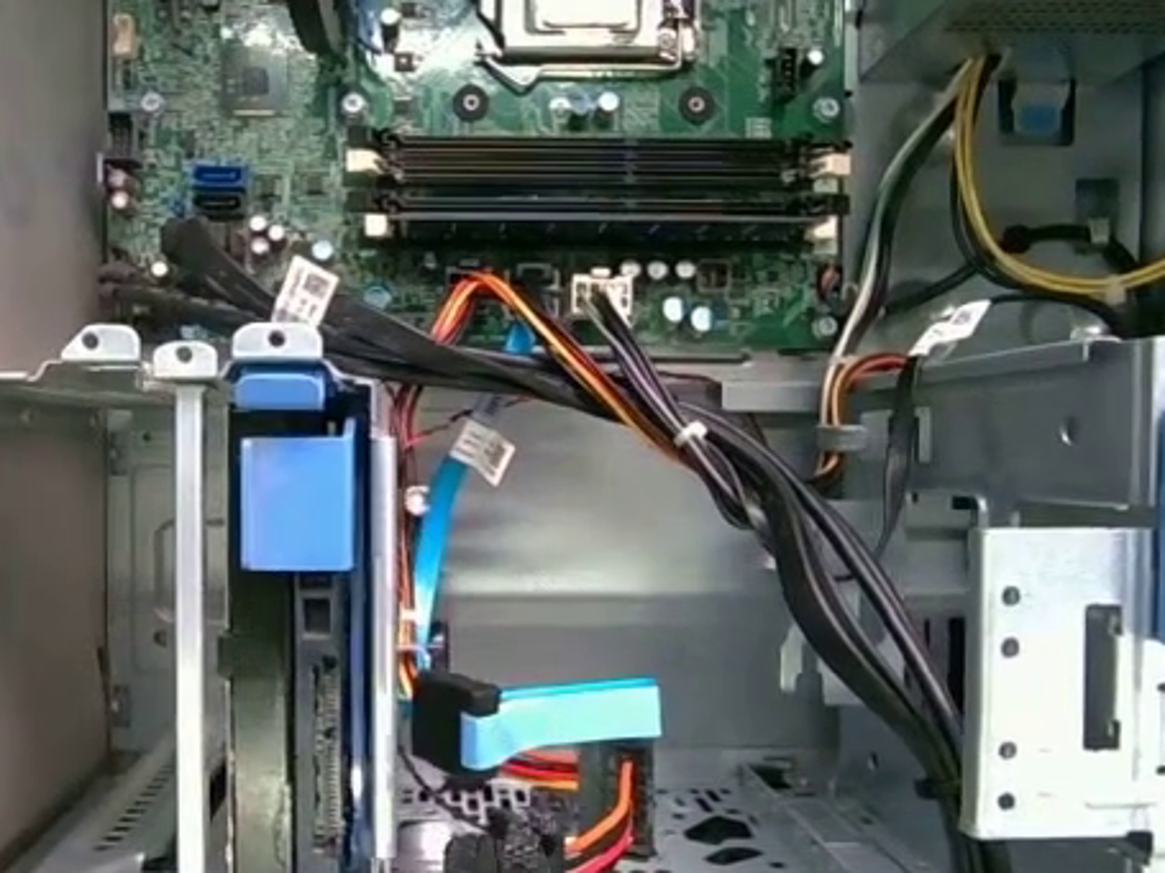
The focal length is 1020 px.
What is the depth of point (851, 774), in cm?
33.4
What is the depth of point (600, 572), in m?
0.358
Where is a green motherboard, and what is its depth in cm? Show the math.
Location: (221, 90)
Edges: (111, 103), (846, 103)
Size in the image = 846 - 111 = 735 px
Real size ~ 24.5 cm
Depth = focal length * real size / size in the image = 1020 * 24.5 / 735 = 34.0 cm
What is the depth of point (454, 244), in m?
0.334
